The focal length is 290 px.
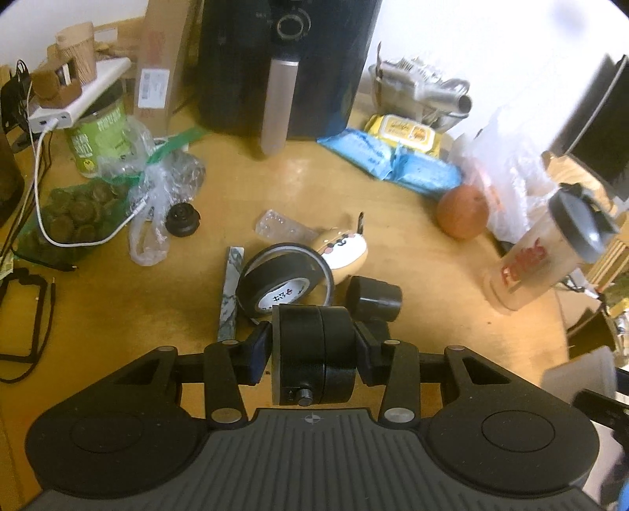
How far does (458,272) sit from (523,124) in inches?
13.86

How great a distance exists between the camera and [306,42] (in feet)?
0.960

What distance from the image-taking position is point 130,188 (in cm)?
29.1

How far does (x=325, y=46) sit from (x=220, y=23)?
0.142 metres

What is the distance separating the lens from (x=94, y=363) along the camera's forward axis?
0.680ft

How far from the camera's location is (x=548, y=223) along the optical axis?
241mm

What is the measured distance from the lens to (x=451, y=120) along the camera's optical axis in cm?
47.9

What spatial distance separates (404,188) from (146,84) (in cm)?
41.1

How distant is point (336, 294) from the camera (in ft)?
0.992

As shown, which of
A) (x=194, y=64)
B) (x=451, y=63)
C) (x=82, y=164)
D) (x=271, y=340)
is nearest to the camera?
(x=271, y=340)

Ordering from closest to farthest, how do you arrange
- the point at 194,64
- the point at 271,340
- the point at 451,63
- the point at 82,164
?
the point at 271,340, the point at 82,164, the point at 194,64, the point at 451,63

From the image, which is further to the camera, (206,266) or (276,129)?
(276,129)

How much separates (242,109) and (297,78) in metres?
0.093

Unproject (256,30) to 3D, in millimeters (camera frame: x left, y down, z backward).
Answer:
(68, -284, -272)

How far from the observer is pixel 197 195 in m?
0.340

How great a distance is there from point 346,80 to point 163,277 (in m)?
0.360

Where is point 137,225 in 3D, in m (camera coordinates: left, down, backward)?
(0.194, -0.041, -0.284)

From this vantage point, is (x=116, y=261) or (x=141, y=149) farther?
(x=141, y=149)

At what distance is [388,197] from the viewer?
0.411 metres

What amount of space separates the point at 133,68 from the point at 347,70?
1.022 feet

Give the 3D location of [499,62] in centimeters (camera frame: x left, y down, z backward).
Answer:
(-56.5, -59.9, -58.5)

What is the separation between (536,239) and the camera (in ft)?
0.852
